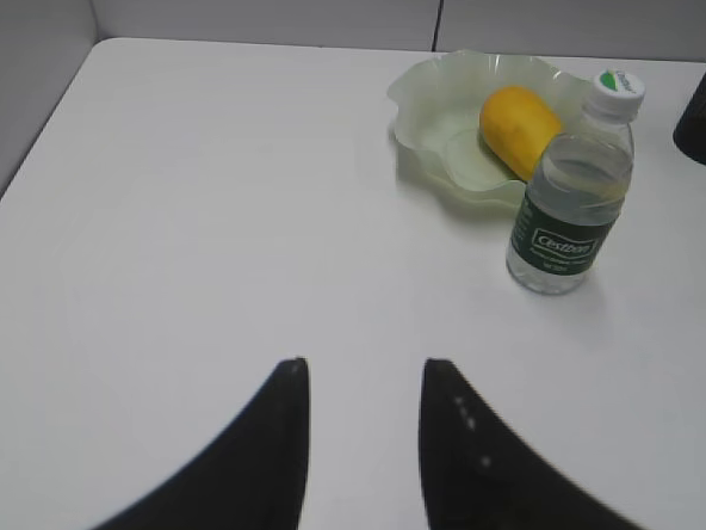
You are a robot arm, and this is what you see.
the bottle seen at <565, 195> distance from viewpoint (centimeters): 38.7
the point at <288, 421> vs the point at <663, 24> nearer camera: point at <288, 421>
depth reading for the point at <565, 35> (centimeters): 67.3
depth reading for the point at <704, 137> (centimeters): 55.8
